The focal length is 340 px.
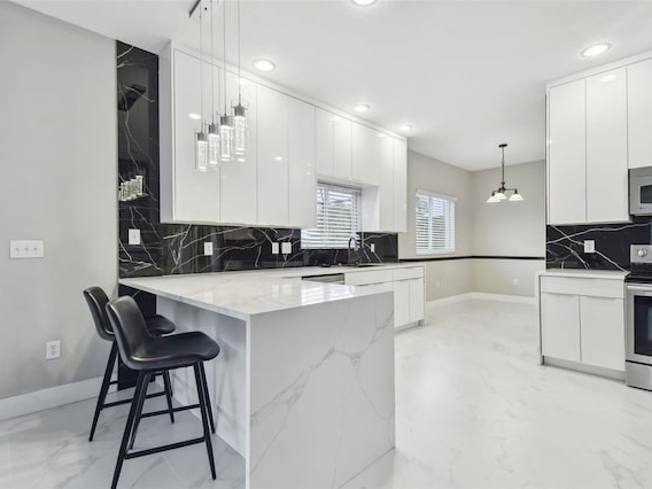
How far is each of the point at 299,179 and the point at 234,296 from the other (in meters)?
2.10

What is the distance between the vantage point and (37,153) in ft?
7.82

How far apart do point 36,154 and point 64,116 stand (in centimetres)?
34

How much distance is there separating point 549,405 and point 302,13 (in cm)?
322

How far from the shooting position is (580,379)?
2799 millimetres

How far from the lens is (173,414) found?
7.41 feet

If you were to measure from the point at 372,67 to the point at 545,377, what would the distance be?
3093 mm

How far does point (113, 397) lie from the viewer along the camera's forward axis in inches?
101

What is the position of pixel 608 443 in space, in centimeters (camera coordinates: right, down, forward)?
(160, 113, 187)

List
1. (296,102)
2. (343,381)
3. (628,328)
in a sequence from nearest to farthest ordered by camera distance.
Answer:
(343,381) → (628,328) → (296,102)

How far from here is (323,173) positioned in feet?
12.4

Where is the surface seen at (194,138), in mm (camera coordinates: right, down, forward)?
(-1061, -860, 2778)

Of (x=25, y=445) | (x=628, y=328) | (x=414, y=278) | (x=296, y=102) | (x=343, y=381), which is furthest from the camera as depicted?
(x=414, y=278)

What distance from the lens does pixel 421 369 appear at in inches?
120

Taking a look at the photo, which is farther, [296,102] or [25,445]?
[296,102]

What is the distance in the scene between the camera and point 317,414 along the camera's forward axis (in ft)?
4.90

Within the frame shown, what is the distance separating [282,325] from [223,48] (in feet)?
7.97

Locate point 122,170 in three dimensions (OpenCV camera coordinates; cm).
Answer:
(-161, -59, 273)

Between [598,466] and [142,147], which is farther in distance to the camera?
[142,147]

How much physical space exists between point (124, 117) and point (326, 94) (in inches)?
74.2

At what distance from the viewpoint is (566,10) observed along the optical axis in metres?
2.25

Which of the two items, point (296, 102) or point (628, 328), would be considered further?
point (296, 102)

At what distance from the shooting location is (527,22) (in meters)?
2.37
